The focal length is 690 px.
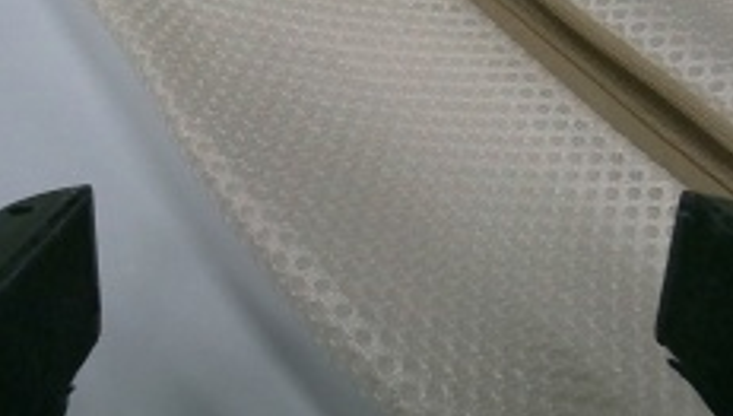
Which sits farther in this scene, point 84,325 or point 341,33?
point 341,33

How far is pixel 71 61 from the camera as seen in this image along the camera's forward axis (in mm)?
147

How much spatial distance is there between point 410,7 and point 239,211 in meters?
0.067

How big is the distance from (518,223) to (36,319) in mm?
91

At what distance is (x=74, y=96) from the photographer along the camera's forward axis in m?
0.143

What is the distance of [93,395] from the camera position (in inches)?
4.60

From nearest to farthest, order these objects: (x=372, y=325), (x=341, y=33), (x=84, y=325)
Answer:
(x=84, y=325), (x=372, y=325), (x=341, y=33)

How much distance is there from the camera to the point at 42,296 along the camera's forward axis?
0.238ft

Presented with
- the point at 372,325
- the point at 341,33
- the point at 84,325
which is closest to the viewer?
the point at 84,325

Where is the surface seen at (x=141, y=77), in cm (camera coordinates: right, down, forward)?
(-4.6, -2.7, 13.6)

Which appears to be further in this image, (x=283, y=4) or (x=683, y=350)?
(x=283, y=4)

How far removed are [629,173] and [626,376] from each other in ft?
0.143

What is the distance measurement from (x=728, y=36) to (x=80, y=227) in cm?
13.3

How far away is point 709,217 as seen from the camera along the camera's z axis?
3.28 inches

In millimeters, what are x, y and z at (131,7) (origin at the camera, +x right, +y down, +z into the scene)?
(-50, -43, 142)

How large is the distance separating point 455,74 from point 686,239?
0.243ft

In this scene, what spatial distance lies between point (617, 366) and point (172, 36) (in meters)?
0.105

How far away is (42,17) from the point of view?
152 mm

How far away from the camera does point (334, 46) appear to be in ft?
0.490

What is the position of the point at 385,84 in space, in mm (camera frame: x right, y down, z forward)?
(4, -26, 147)

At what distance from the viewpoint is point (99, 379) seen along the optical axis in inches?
4.65

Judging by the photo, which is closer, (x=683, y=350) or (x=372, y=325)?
(x=683, y=350)

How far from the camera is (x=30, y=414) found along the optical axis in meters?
0.071
